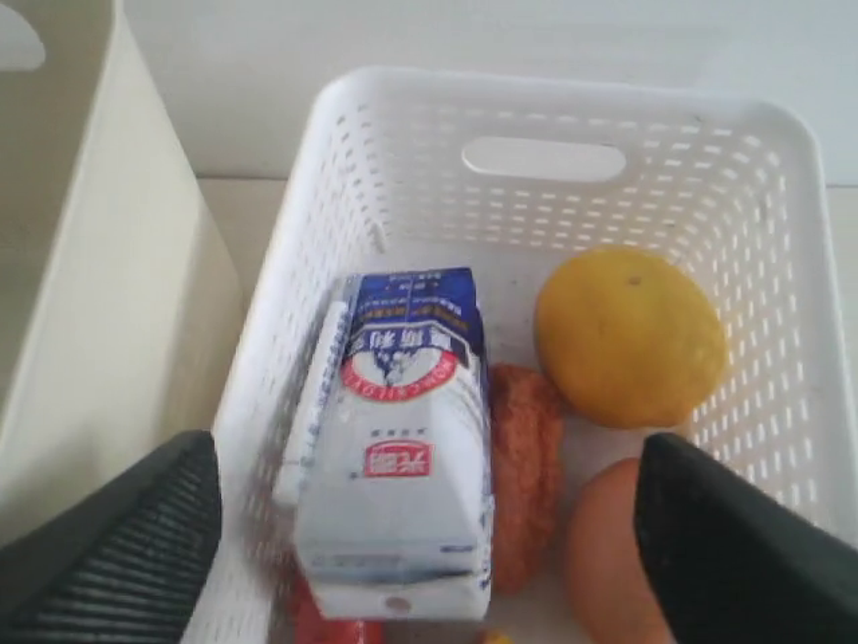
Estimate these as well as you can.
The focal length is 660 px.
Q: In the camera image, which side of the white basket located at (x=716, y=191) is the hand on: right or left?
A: left
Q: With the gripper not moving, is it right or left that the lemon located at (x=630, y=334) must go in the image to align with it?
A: left
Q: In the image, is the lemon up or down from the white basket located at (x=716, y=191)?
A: down
